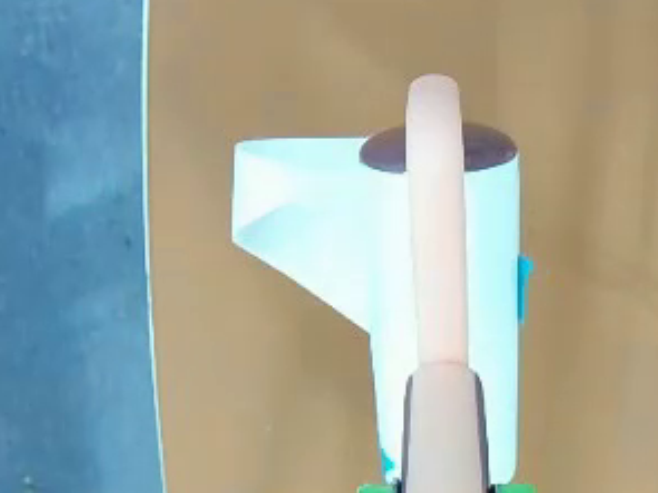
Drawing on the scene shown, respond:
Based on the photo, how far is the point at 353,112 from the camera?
37.8 cm

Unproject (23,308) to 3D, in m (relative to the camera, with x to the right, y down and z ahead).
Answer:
(-0.523, 0.097, 1.314)

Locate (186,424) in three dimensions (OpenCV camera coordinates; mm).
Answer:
(-79, 95, 429)

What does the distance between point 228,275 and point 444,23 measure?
0.162 m

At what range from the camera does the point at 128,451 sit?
135.2 centimetres

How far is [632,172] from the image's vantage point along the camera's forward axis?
1.196 feet

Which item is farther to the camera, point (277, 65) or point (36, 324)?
point (36, 324)

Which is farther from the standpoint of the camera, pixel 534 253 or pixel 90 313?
pixel 90 313

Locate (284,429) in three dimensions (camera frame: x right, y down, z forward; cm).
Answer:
(-2.5, 9.6, 42.1)

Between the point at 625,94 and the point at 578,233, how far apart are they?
0.070m

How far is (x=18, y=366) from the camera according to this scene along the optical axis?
1344mm

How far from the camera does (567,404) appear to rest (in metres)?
0.396

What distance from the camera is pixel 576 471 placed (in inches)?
15.91

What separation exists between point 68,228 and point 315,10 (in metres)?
0.992

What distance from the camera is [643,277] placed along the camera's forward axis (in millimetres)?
375

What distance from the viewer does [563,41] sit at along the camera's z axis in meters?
0.355

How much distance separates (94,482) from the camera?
1.378 metres

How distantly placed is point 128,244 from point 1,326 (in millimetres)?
297

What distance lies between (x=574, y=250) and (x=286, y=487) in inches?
7.85

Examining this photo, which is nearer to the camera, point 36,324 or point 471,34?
point 471,34

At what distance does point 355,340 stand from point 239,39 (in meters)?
0.158
